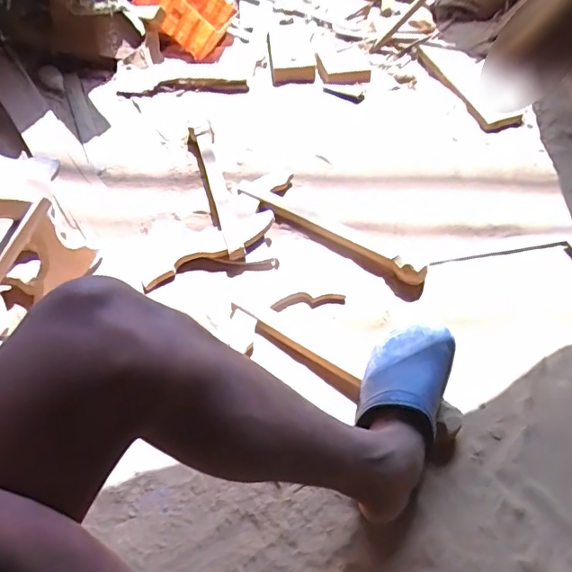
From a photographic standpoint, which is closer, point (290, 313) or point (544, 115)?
point (290, 313)

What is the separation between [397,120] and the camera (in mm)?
1099

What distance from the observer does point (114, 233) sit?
93.4cm

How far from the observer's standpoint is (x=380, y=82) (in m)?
1.154

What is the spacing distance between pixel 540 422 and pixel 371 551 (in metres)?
0.307

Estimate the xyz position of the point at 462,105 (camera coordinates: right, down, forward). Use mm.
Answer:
(380, -387, 1096)

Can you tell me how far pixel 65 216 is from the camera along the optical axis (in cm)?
92.5

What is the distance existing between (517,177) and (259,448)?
0.825 meters

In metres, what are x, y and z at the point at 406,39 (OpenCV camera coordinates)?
(0.299, -0.615, 1.271)

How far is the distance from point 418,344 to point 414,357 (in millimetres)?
18

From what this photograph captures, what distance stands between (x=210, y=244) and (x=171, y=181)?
0.616 feet

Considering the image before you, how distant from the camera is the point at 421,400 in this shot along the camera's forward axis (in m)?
0.625

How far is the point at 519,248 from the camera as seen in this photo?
2.939 ft

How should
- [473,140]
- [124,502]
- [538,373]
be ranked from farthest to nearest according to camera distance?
[473,140] → [538,373] → [124,502]

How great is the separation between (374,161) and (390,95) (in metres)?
0.206

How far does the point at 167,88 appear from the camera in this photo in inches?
44.92

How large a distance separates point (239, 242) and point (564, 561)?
65.3 centimetres

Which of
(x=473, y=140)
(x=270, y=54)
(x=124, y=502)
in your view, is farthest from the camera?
(x=270, y=54)

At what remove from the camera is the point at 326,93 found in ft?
3.744

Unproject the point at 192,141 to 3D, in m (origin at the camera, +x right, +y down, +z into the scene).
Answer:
(-0.191, -0.294, 1.039)

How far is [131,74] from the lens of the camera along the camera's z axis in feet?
3.652

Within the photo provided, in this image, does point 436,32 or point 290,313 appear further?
point 436,32

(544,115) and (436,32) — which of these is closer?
(544,115)
